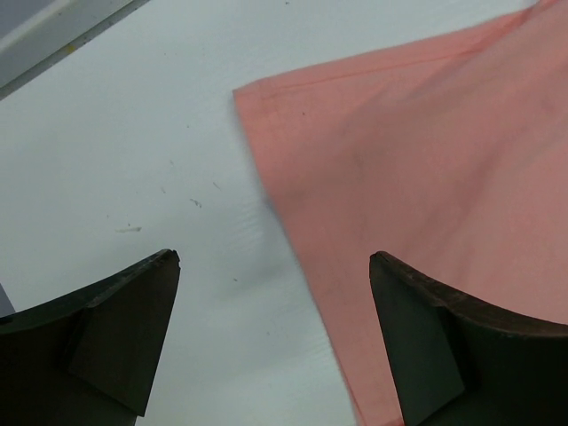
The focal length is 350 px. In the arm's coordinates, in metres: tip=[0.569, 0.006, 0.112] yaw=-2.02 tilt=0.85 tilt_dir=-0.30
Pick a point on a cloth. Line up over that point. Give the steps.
Cloth: pixel (421, 151)
Where the gripper would land: (299, 235)
Offset right in the image ≈ 0.076 m
Offset up in the image ≈ 0.053 m
Image right, in the arm's axes = (cos(yaw), sin(yaw)) = (cos(-2.02), sin(-2.02)) = (-0.434, -0.901)
Image up, in the arm's axes = (-sin(yaw), cos(yaw)) = (0.901, -0.434)
Move = offset right × image right + offset up × image up = 0.076 × (-0.434, -0.901) + 0.053 × (0.901, -0.434) = (0.015, -0.091) m
Goal = tip + move = (0.569, 0.006) + (0.015, -0.091) = (0.584, -0.085) m
Distance to move = √(0.015² + (-0.091)²) = 0.092 m
Lined up already (within 0.02 m)? 0.092 ≥ 0.02, so no
